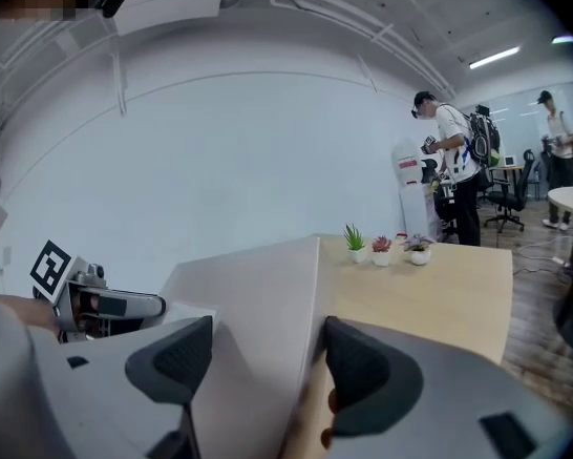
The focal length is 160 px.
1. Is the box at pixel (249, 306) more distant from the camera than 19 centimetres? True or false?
false
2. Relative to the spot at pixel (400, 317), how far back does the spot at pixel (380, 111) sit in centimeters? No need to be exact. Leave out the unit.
127
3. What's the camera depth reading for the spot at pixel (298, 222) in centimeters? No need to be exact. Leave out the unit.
109
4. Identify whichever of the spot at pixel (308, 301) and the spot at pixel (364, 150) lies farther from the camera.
spot at pixel (364, 150)
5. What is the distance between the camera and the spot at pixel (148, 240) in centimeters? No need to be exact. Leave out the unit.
72
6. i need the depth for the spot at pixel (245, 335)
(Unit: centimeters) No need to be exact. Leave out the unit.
8
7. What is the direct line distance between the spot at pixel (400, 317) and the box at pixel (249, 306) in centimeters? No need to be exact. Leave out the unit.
29
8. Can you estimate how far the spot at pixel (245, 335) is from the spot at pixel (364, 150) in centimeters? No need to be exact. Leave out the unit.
170
